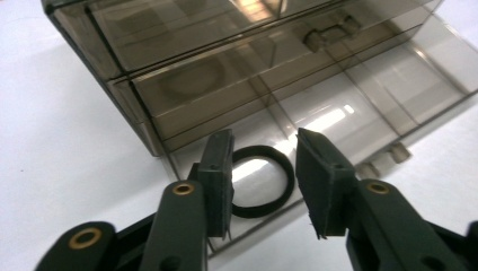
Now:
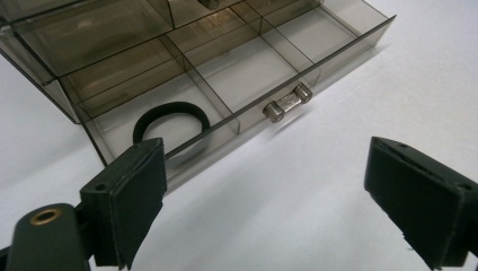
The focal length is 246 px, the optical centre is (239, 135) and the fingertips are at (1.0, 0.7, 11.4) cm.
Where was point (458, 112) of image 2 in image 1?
out of view
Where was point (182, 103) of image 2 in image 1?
[264, 147]
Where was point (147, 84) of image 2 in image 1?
[228, 120]
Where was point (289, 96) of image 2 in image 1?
[384, 155]
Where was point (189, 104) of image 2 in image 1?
[273, 149]
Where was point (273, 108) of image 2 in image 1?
[367, 169]
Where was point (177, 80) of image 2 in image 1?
[257, 117]
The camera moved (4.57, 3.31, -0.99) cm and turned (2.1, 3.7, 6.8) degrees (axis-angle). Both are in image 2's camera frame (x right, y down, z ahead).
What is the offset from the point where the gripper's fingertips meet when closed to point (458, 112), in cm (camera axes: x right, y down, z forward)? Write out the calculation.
In image 1: out of view, so can't triangulate
Estimated depth: about 18.1 cm
Right of the camera: about 16.3 cm
Down from the camera: about -1.7 cm
From the fingertips = (right, down, depth) - fingertips = (16.3, -1.7, 18.1) - (1.0, 0.7, 11.4) = (15.3, -2.4, 6.7) cm
Between the fingers? no
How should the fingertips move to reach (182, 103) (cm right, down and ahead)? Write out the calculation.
In image 1: (264, 147)
Lens distortion: small
Corrected for the turn = (264, 147) rotated by (-2.1, -3.7, -6.8) degrees = (250, 154)
Parallax in x = 250 - 182 = 68 px
Pixels from centre = 250 - 239 = 11 px
Depth = (focal length * move right - pixels from centre * move ahead) / parallax = (246 * 4.57 - 11 * (-0.99)) / 68 = (1124.22 - (-10.89)) / 68 = 1135.11 / 68 = 16.7 cm
Right of the camera = (x - centre x) * depth / focal length = (182 - 239) * 16.7 / 246 = -3.9 cm
Down from the camera = (y - centre y) * depth / focal length = (103 - 135) * 16.7 / 246 = -2.2 cm
From the fingertips = (right, down, depth) - fingertips = (-3.9, -2.2, 16.7) - (1.0, 0.7, 11.4) = (-4.9, -2.9, 5.3) cm
Between the fingers? no
